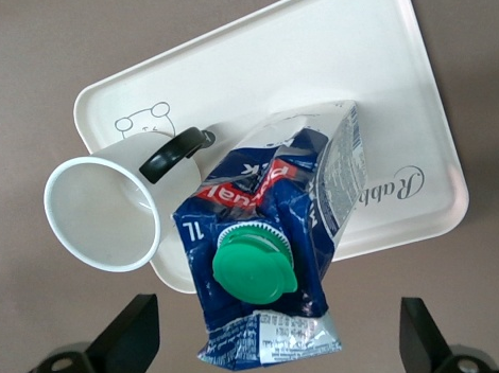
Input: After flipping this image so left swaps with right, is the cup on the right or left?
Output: Right.
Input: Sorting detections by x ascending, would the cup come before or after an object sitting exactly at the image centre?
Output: Before.
